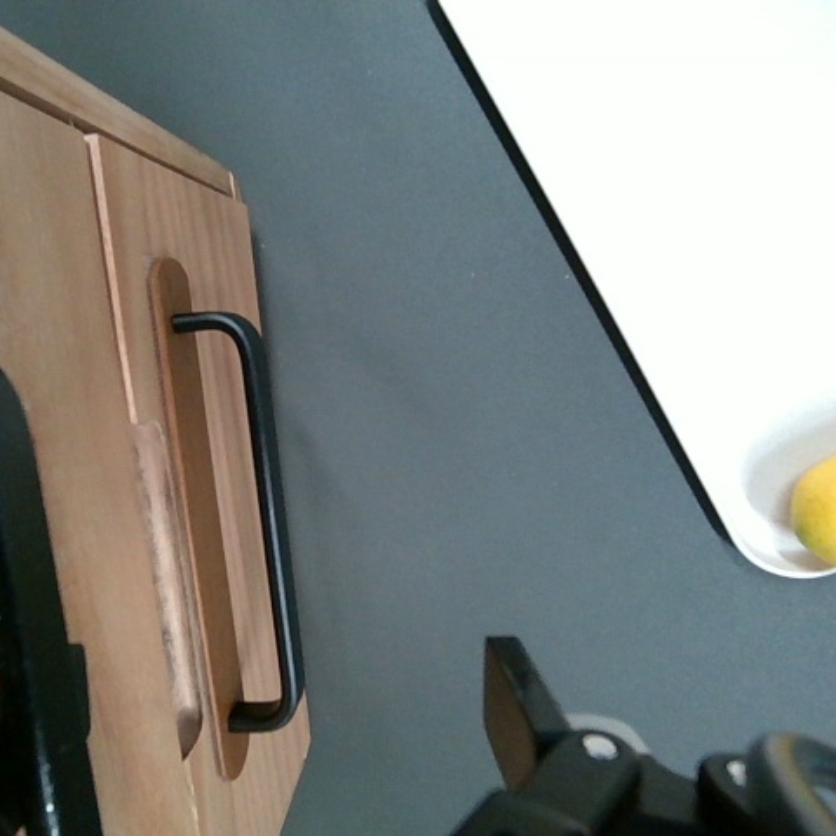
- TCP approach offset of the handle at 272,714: 0.10 metres
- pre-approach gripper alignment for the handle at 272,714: 0.01 metres left; 0.08 metres down
